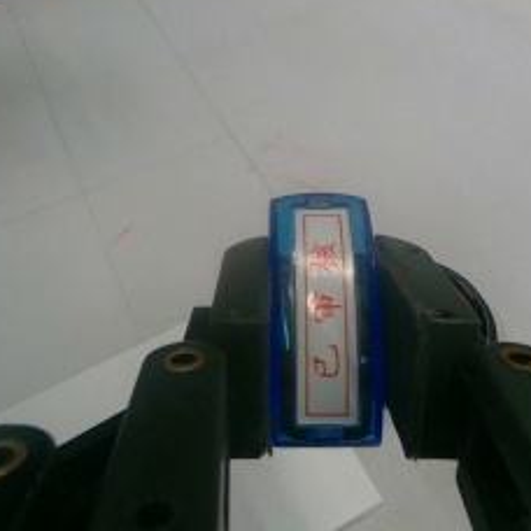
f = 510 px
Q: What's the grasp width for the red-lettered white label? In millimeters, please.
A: 10
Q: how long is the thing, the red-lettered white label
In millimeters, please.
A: 39
